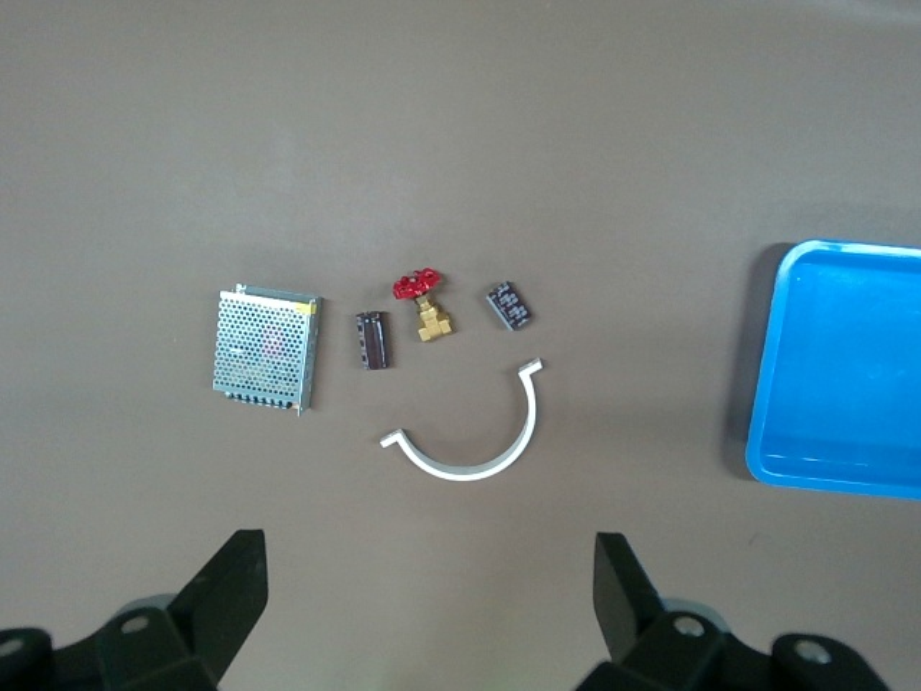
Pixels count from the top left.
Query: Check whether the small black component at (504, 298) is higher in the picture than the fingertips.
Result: Yes.
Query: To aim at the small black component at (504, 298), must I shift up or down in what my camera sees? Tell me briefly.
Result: Should be up.
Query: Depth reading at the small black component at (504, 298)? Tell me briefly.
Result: Somewhere near 23.4 inches.
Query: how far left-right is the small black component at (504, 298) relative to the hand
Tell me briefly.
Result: About 2.0 inches to the right, I think.
